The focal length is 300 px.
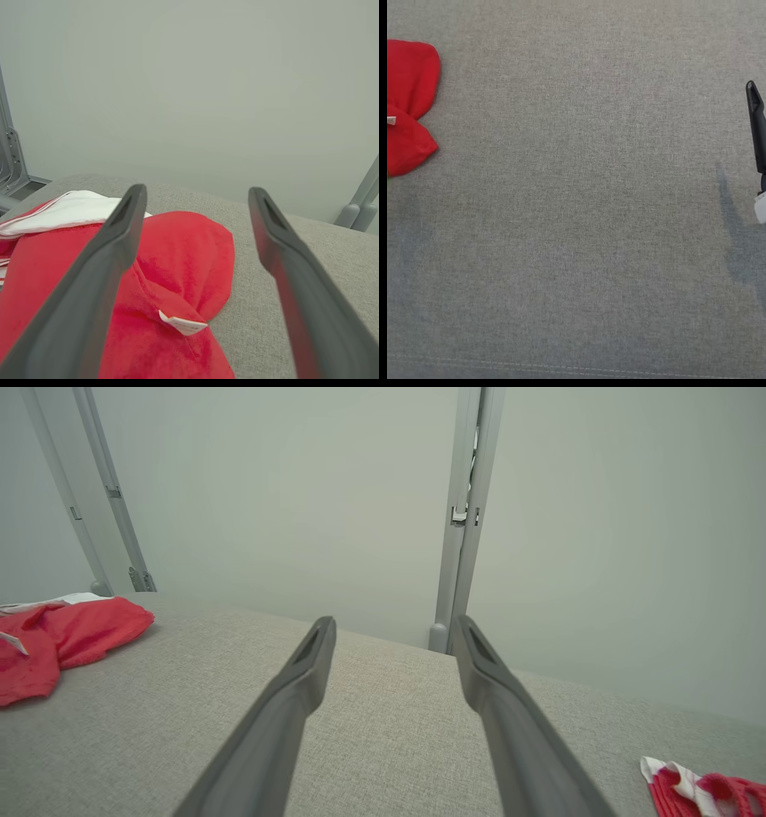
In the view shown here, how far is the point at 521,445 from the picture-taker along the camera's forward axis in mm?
491

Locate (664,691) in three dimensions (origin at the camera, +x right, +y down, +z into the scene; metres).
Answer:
(0.577, 0.183, 0.582)

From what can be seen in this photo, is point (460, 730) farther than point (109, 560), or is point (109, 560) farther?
point (109, 560)

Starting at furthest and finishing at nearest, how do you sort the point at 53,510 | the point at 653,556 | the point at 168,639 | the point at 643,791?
1. the point at 53,510
2. the point at 653,556
3. the point at 168,639
4. the point at 643,791

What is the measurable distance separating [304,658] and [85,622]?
16.15 inches

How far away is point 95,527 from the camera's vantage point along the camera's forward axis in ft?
2.608

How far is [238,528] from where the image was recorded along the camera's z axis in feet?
2.427

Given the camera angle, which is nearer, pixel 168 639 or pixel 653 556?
pixel 168 639

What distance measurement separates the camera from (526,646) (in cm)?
64.0

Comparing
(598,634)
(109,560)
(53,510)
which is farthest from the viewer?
(109,560)

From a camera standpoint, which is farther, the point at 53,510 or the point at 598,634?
the point at 53,510

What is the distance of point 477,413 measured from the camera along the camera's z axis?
19.16 inches

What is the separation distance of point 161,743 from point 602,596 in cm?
68.5

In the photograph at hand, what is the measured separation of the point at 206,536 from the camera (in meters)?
0.789

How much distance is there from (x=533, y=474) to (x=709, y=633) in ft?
1.443

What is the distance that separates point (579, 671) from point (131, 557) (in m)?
1.275

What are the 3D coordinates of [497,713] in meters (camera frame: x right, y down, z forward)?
(0.028, 0.027, 0.072)

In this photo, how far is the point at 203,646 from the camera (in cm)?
36.0

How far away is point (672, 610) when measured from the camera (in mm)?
517

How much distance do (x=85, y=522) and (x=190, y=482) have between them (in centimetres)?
34.3

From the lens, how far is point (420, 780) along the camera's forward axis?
215 mm

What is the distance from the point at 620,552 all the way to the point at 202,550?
0.971 m

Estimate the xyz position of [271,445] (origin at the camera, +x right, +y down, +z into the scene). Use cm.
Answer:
(-23.7, -33.3, 61.9)
